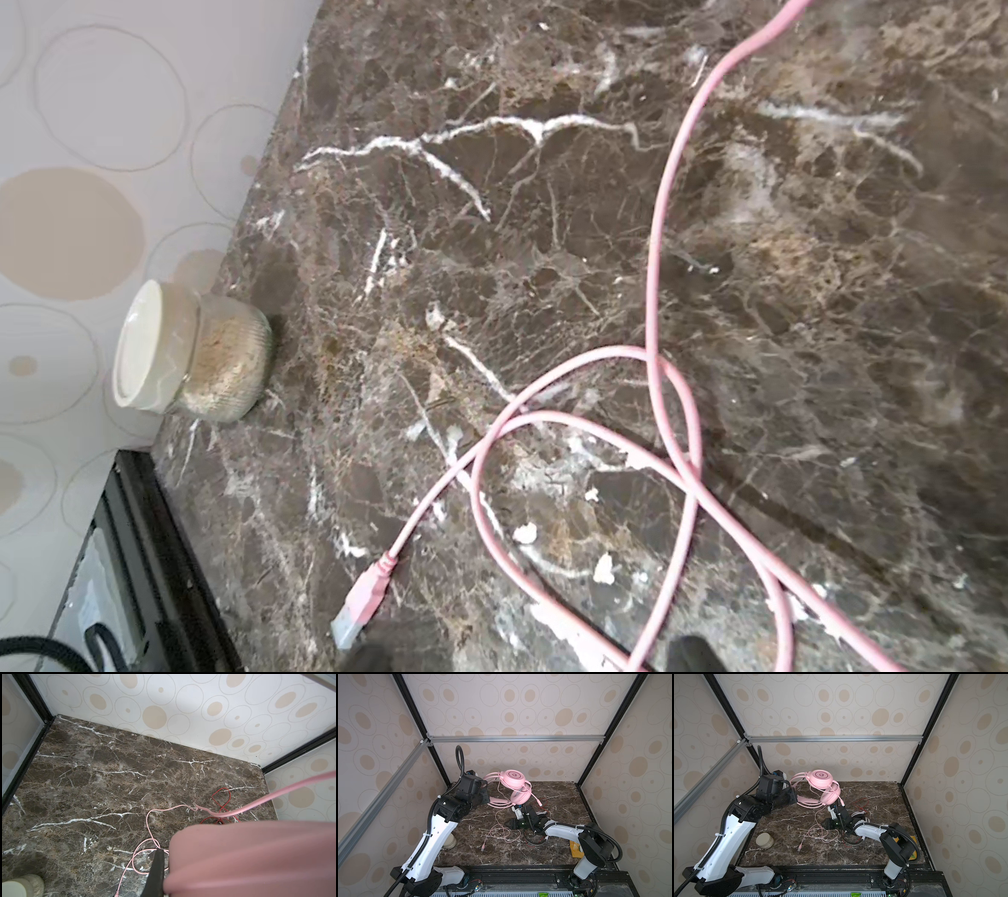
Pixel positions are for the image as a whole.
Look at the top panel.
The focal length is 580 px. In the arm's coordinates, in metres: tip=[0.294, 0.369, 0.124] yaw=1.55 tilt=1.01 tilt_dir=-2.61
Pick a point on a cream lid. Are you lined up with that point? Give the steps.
Cream lid: pixel (158, 345)
Going straight down, the gripper lands at: (756, 616)
Error right in the image: about -0.312 m
Error up in the image: about 0.129 m
Image right, in the arm's axes = (cos(yaw), sin(yaw)) = (cos(1.55), sin(1.55)) = (0.021, 1.000)
Image up, in the arm's axes = (-sin(yaw), cos(yaw)) = (-1.000, 0.021)
Move = error right * image right + error up * image up = -0.312 * (0.021, 1.000) + 0.129 * (-1.000, 0.021) = (-0.136, -0.309) m
Goal = tip + move = (0.294, 0.369) + (-0.136, -0.309) = (0.158, 0.060) m
Length of the move = sqrt((-0.136)^2 + (-0.309)^2) = 0.338 m
Lined up (within 0.02 m)? 0.338 >= 0.02, so no
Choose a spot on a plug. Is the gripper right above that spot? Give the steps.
Plug: pixel (359, 615)
Going straight down, the gripper lands at: (756, 616)
Error right in the image: about -0.193 m
Error up in the image: about -0.009 m
Image right, in the arm's axes = (cos(yaw), sin(yaw)) = (cos(1.55), sin(1.55)) = (0.021, 1.000)
Image up, in the arm's axes = (-sin(yaw), cos(yaw)) = (-1.000, 0.021)
Move = error right * image right + error up * image up = -0.193 * (0.021, 1.000) + (-0.009) * (-1.000, 0.021) = (0.005, -0.193) m
Goal = tip + move = (0.294, 0.369) + (0.005, -0.193) = (0.299, 0.176) m
Length of the move = sqrt(0.005^2 + (-0.193)^2) = 0.193 m
Lined up (within 0.02 m)? 0.193 >= 0.02, so no
